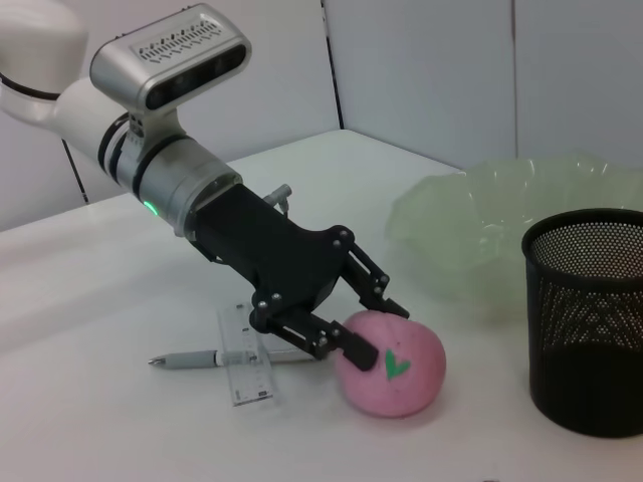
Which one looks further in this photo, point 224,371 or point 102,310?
point 102,310

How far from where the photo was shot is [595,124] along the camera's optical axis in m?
0.541

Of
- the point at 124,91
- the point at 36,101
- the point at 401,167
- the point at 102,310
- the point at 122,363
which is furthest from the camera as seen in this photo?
the point at 401,167

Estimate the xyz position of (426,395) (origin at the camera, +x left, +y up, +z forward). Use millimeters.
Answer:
(-60, -93, 370)

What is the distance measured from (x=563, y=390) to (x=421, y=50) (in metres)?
0.503

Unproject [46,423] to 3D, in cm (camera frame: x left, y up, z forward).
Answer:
(19.9, -12.8, 43.4)

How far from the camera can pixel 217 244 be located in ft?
1.238

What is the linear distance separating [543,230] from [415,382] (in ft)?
0.384

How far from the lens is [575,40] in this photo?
530 mm

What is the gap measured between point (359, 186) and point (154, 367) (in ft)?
1.211

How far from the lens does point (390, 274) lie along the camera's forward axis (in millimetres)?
546

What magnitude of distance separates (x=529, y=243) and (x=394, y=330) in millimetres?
95

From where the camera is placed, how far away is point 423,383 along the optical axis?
36.7 cm

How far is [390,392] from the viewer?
0.368 metres

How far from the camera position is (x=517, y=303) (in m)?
0.459

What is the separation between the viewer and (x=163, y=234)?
2.333 ft

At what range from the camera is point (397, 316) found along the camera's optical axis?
388mm

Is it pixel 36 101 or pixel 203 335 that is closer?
pixel 36 101

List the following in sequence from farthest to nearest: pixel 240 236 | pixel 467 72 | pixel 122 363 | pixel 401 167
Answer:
pixel 401 167 → pixel 467 72 → pixel 122 363 → pixel 240 236

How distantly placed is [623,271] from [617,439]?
9.6cm

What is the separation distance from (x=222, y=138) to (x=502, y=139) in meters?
0.445

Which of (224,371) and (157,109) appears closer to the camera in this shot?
(157,109)

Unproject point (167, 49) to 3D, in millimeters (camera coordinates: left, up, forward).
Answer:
(87, 104, 331)
